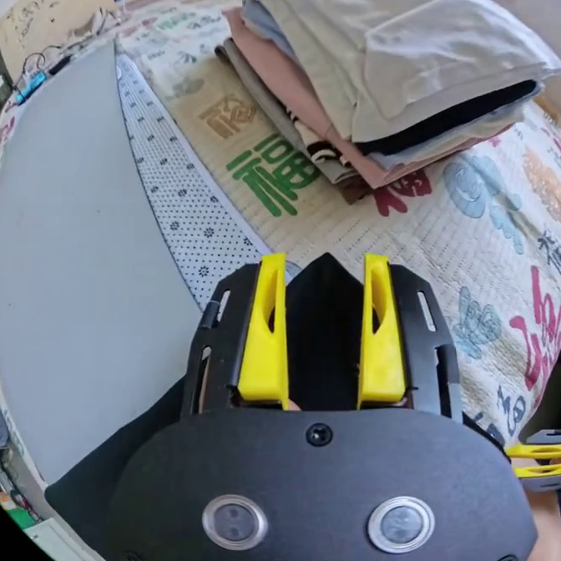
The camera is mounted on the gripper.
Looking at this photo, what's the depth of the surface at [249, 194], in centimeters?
22.5 cm
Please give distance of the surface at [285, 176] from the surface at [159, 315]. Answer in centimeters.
18.2 cm
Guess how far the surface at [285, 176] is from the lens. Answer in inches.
9.1 in
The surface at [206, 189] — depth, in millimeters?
226 mm
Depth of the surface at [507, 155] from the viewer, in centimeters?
23.3 cm
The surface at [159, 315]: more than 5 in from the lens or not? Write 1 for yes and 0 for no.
1
